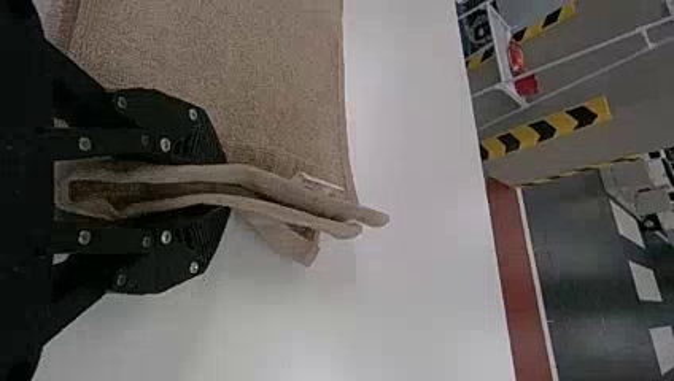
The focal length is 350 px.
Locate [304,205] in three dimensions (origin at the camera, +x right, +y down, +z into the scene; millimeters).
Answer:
(-23, 10, 215)

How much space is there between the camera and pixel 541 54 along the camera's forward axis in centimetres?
196.4

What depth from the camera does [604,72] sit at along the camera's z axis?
169.1cm

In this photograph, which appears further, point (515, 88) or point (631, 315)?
point (631, 315)

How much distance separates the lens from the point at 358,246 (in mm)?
277

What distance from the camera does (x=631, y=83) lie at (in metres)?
1.614

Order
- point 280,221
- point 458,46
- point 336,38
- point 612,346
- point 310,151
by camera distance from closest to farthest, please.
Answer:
point 280,221, point 310,151, point 336,38, point 458,46, point 612,346

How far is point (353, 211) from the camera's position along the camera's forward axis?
23.0 centimetres

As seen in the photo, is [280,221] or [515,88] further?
[515,88]

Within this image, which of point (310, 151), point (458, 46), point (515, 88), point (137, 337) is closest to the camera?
point (137, 337)

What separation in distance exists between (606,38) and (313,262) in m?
2.175

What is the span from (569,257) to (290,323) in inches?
156.06

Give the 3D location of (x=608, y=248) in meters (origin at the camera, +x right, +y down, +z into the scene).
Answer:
(3.513, 0.787, 4.518)

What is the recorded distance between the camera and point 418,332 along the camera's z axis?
295 millimetres

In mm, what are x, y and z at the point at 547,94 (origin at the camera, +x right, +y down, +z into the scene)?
(1096, -506, 1828)

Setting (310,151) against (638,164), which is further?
(638,164)

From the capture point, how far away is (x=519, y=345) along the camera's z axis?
225.9cm

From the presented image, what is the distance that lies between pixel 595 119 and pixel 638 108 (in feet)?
0.563

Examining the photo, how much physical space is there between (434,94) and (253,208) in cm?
31.1

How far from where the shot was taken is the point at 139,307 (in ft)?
0.562

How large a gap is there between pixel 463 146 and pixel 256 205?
321 millimetres

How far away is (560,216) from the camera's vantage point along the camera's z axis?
3.544 metres

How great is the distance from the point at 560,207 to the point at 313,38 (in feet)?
13.403
